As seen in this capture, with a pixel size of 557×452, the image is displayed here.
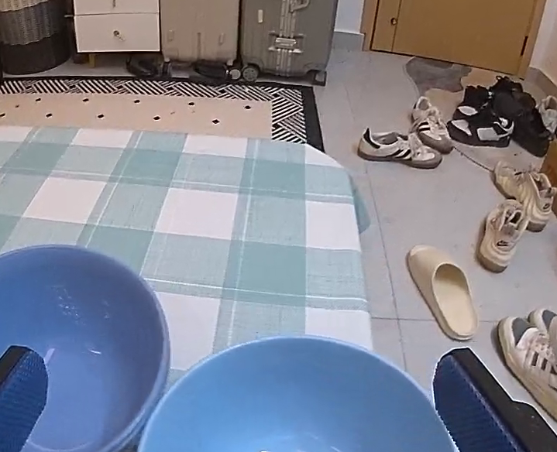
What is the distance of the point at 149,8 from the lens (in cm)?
177.0

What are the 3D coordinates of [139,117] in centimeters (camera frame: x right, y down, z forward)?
(-50.8, -40.3, 166.7)

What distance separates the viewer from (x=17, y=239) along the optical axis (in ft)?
1.551

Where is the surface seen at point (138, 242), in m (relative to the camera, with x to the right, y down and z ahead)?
(-0.149, 0.018, 0.491)

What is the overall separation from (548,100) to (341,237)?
76.67 inches

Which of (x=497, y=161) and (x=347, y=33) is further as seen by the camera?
(x=347, y=33)

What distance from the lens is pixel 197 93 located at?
1841mm

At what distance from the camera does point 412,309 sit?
3.626 ft

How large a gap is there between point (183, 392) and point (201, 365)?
0.020 metres

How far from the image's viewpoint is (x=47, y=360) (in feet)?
1.118

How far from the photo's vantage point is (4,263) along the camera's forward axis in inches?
12.58

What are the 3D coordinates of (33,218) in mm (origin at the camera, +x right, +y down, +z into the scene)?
(-284, -8, 500)

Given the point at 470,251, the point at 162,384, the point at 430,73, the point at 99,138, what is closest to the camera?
the point at 162,384

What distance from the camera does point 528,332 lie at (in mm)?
988

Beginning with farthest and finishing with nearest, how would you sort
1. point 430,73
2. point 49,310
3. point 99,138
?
1. point 430,73
2. point 99,138
3. point 49,310

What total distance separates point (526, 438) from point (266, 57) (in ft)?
6.488

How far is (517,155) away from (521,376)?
42.46 inches

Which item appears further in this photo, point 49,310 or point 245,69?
point 245,69

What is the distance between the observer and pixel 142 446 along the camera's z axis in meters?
0.234

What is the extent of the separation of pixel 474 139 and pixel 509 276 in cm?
71.5

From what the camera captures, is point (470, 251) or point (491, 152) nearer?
point (470, 251)

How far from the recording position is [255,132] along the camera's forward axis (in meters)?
1.648

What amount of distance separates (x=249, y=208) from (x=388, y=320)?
0.643 m
